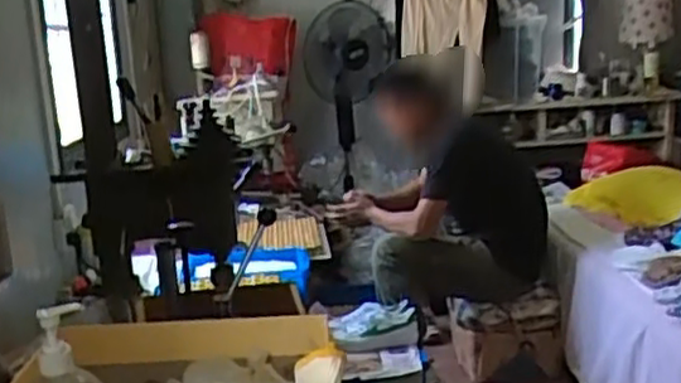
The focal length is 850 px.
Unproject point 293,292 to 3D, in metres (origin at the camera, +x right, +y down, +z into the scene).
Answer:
(-0.100, 0.214, 1.767)

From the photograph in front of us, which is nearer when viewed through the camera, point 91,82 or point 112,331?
point 112,331

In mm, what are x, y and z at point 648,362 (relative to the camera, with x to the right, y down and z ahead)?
(757, 422, 2101)

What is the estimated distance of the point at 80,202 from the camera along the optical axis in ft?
7.069

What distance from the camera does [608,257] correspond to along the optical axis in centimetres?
258.1

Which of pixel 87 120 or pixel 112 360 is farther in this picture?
pixel 87 120

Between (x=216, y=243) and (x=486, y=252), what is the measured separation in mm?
1172

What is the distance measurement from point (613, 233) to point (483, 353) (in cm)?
57.1

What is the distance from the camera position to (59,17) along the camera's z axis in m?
2.159

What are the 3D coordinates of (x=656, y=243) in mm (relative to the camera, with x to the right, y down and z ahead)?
(901, 153, 2475)

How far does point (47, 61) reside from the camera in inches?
86.19

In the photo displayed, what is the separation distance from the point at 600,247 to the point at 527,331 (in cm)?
36.7

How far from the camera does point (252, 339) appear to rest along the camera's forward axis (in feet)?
3.060

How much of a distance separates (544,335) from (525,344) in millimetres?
73

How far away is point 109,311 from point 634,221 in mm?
1816

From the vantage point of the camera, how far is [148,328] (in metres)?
0.917

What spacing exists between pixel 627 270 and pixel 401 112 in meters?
0.910

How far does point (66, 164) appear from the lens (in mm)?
2270

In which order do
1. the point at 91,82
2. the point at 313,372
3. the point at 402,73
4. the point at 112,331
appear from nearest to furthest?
the point at 313,372, the point at 112,331, the point at 91,82, the point at 402,73

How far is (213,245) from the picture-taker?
1.900m

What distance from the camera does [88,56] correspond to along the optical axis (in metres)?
1.656

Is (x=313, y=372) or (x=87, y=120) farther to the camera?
(x=87, y=120)

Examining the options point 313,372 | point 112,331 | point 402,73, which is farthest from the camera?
point 402,73
